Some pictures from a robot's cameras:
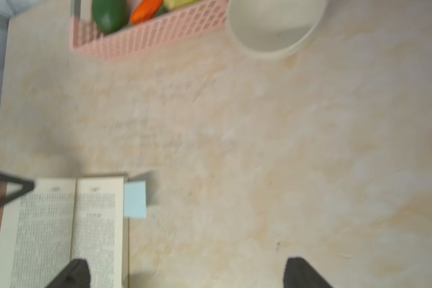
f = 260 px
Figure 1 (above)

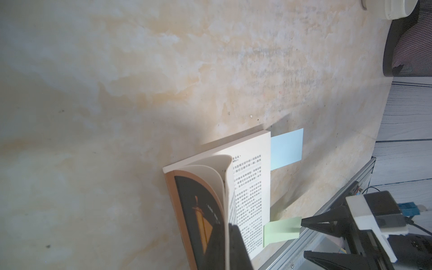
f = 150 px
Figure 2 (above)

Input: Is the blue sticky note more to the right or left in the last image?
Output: Right.
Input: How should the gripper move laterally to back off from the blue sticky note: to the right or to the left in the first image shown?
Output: Right.
